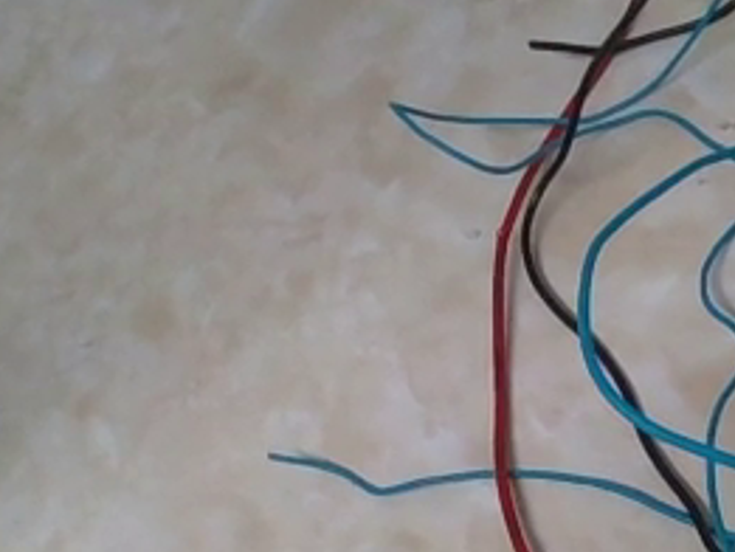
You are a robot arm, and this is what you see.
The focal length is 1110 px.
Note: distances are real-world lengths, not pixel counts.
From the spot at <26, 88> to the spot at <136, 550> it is 29.8 centimetres.
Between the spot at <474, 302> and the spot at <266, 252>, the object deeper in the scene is the spot at <266, 252>.
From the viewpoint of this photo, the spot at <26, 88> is 57.3 centimetres away.
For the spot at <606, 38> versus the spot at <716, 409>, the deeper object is the spot at <606, 38>.
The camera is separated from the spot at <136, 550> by 34.6 centimetres.
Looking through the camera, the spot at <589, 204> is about 31.9 centimetres away.
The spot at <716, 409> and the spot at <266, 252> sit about 18.4 centimetres from each other.
